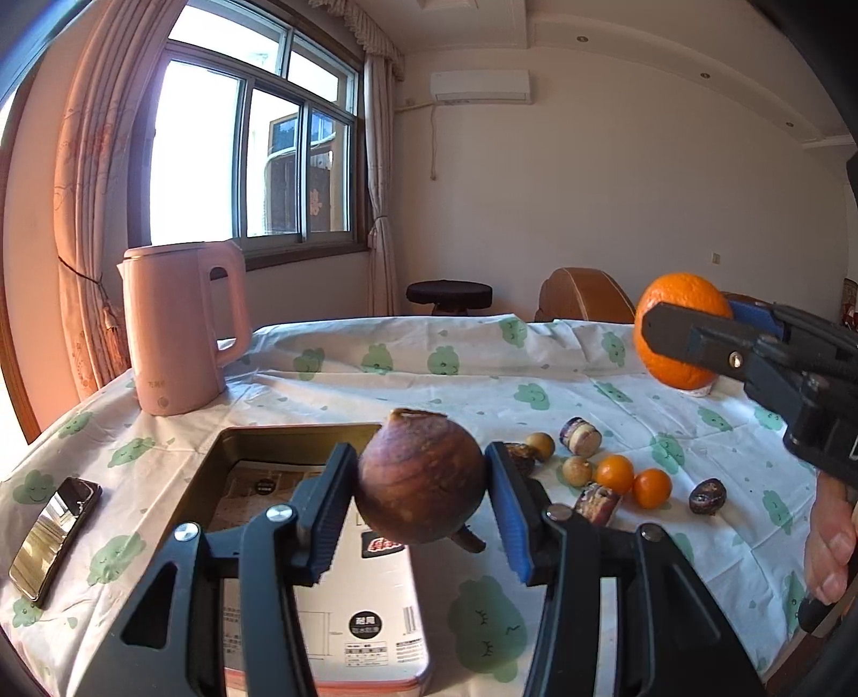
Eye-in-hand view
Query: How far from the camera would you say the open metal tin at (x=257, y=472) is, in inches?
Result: 9.8 inches
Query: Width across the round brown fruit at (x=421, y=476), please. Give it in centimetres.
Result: 4.3 centimetres
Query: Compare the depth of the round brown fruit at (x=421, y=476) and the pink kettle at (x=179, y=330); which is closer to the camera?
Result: the round brown fruit
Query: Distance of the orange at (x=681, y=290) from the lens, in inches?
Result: 3.5 inches
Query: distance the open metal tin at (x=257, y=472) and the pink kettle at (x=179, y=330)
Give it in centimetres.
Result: 21.8 centimetres
